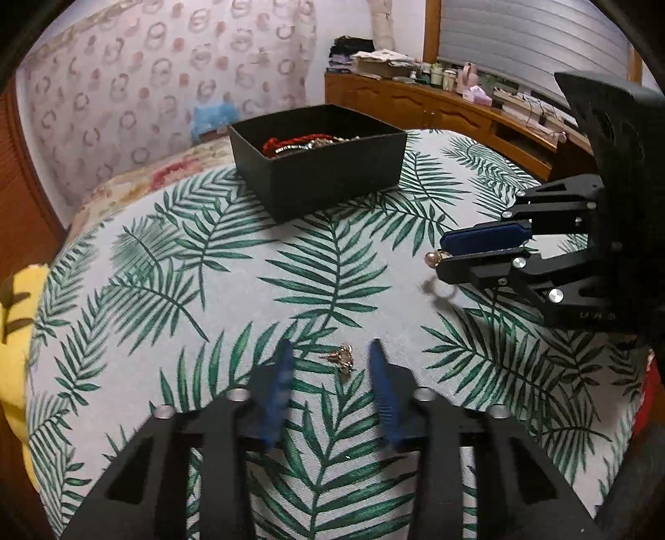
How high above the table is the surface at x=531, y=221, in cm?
roughly 5.3 cm
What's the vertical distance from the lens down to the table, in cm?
roughly 12.6 cm
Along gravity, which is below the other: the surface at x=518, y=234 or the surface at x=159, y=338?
the surface at x=159, y=338
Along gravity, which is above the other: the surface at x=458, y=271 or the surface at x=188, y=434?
the surface at x=188, y=434
